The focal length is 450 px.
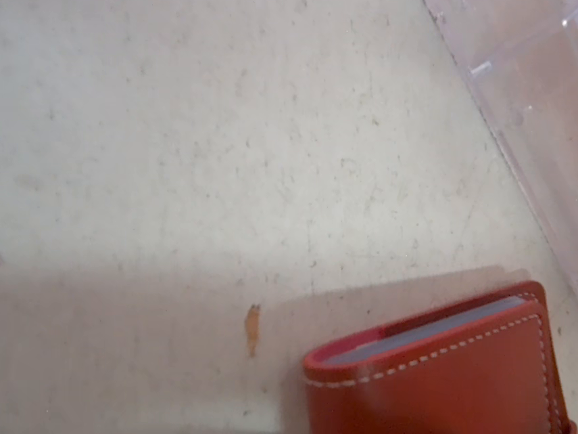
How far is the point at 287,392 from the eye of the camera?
0.097 metres

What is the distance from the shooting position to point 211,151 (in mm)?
96

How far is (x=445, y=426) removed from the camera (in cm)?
8.9

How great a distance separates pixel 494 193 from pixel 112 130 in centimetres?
9.8

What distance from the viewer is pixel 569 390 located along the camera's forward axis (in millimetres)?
132

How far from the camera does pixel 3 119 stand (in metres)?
0.085

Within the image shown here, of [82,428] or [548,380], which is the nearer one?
[82,428]

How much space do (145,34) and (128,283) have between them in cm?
4.3

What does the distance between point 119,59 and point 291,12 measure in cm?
3.8

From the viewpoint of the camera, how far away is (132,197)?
0.297 feet

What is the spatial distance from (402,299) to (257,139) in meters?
0.050

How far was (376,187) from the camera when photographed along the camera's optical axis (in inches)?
4.33

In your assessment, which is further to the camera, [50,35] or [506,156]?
[506,156]

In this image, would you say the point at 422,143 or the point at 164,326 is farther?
the point at 422,143

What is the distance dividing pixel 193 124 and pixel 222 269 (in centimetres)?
2.7

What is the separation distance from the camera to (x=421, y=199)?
115 mm

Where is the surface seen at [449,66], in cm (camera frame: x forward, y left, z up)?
(12.4, -4.6, 4.0)

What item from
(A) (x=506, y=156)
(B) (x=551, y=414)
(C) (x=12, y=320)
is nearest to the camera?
(C) (x=12, y=320)

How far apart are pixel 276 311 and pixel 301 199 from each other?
0.077ft

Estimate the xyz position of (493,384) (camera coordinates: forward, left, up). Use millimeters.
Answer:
(95, -47, -36)

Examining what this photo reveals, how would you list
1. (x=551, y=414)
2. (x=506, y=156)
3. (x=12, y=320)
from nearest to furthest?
(x=12, y=320), (x=551, y=414), (x=506, y=156)

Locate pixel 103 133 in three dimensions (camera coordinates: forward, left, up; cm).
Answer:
(9.0, 3.1, 1.3)

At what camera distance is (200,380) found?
9.2cm
